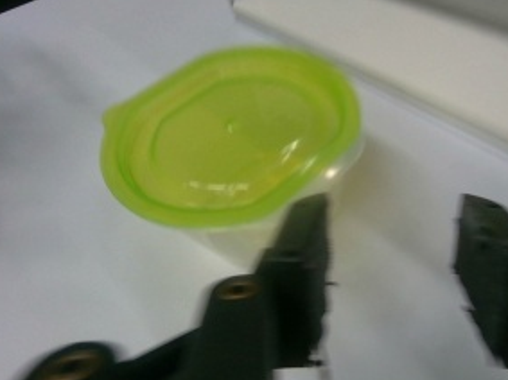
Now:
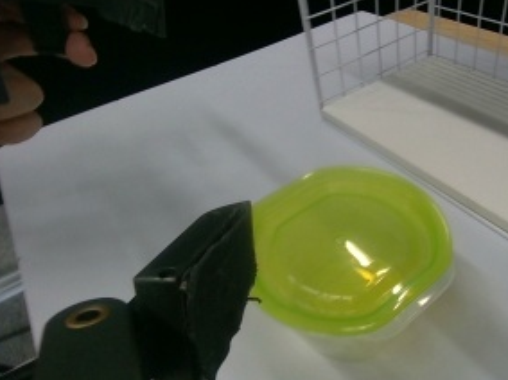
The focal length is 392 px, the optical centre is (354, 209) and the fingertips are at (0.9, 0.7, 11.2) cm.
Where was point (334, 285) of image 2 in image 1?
[227, 176]
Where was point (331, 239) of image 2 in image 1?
[223, 128]
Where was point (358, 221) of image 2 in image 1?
[254, 105]
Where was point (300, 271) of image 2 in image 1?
[187, 166]
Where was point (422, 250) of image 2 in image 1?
[328, 123]
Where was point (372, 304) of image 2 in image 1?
[268, 189]
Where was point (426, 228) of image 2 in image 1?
[332, 101]
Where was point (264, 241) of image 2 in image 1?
[144, 138]
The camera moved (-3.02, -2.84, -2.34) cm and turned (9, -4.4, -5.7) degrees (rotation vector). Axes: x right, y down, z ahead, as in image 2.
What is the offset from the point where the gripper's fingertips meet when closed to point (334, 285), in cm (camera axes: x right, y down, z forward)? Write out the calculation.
In image 1: (227, 176)
Lens distortion: small
Without the rotation = (227, 176) rotated by (-9, 4.4, 5.7) degrees = (261, 227)
Disparity in x = 261 - 334 = -73 px
Pixels from centre = 261 - 354 = -93 px
Depth = (focal length × move right - pixels from centre × move ahead) / disparity = (392 × (-3.02) - (-93) × (-2.34)) / (-73) = (-1183.84 - 217.62) / (-73) = -1401.46 / (-73) = 19.2 cm
Right of the camera = (x - centre x) × depth / focal length = (334 - 354) × 19.2 / 392 = -1.0 cm
Down from the camera = (y - centre y) × depth / focal length = (285 - 209) × 19.2 / 392 = 3.7 cm
Offset = (right, down, depth) - fingertips = (-1.0, 3.7, 19.2) - (0.9, 0.7, 11.2) = (-1.9, 3.0, 8.0) cm
Would closing now pinch that exact spot? no
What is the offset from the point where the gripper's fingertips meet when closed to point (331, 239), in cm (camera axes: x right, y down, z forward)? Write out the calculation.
In image 1: (223, 128)
Lens distortion: small
Without the rotation = (223, 128) rotated by (-9, 4.4, 5.7) degrees = (263, 181)
Disparity in x = 263 - 331 = -68 px
Pixels from centre = 263 - 354 = -91 px
Depth = (focal length × move right - pixels from centre × move ahead) / disparity = (392 × (-3.02) - (-91) × (-2.34)) / (-68) = (-1183.84 - 212.94) / (-68) = -1396.78 / (-68) = 20.5 cm
Right of the camera = (x - centre x) × depth / focal length = (331 - 354) × 20.5 / 392 = -1.2 cm
Down from the camera = (y - centre y) × depth / focal length = (239 - 209) × 20.5 / 392 = 1.6 cm
Offset = (right, down, depth) - fingertips = (-1.2, 1.6, 20.5) - (0.9, 0.7, 11.2) = (-2.1, 0.9, 9.3) cm
Would closing now pinch that exact spot? no
